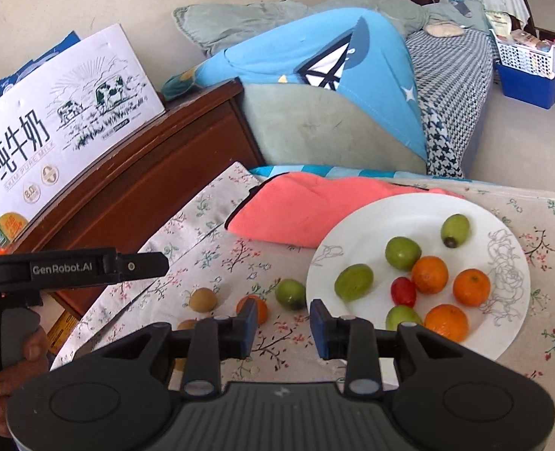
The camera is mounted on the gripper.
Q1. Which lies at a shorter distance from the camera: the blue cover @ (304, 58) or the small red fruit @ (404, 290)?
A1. small red fruit

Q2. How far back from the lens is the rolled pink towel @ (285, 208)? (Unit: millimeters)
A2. 347

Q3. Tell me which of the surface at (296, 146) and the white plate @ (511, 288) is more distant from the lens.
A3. surface at (296, 146)

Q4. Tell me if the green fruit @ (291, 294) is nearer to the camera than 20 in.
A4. yep

